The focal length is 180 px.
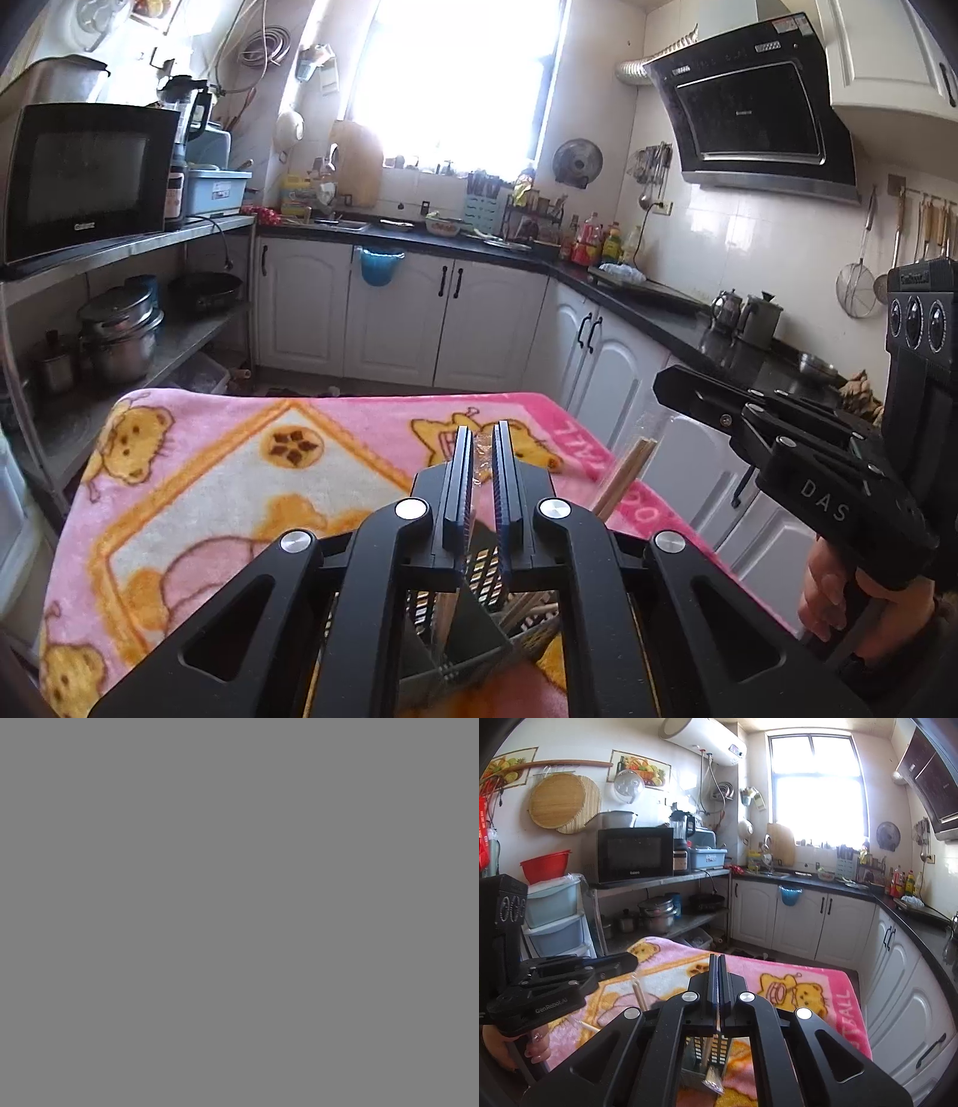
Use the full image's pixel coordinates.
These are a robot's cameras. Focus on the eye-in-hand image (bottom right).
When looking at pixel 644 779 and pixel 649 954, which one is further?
pixel 644 779

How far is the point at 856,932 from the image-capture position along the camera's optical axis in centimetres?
111.4

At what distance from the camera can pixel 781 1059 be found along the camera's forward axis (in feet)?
0.138

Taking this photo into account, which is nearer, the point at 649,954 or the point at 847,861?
the point at 649,954

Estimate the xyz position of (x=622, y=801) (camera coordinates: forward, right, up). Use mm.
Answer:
(977, -659, 793)

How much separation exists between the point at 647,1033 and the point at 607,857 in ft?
2.836

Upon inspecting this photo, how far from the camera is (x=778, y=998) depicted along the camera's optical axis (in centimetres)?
43.8

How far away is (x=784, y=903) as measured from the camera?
138.0cm

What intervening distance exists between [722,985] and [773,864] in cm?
194.3

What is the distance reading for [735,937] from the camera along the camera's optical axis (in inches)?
71.20

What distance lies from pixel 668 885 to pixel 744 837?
962 mm

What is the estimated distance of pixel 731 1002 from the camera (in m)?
0.078

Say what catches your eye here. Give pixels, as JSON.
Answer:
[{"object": "single thin chopstick", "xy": [708, 1049]}]

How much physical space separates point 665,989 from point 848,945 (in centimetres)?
139.4

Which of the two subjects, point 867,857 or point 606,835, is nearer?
point 606,835

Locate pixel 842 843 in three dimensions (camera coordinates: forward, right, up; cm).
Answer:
(148.8, 130.8, 75.1)

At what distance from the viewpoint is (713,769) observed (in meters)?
1.484

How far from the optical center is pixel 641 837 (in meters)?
0.778
